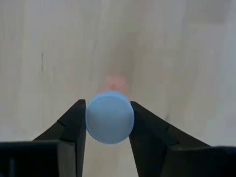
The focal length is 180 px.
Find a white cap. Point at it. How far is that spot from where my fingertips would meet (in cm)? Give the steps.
Where the fingertips would meet: at (110, 110), depth ≈ 11.0 cm
White cap: at (108, 118), depth ≈ 9.2 cm
Ahead = object depth - fingertip depth = 9.2 - 11.0 = -1.8 cm
Right of the fingertips ≈ -0.3 cm
Down from the fingertips ≈ 0.1 cm
Distance = √(ahead² + right² + down²) = √((-1.8)² + (-0.3)² + 0.1²) = 1.8 cm
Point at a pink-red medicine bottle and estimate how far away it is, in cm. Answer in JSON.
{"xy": [115, 82], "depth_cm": 22.3}
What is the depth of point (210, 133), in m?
0.22
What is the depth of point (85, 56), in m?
0.22
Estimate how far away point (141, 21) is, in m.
0.21
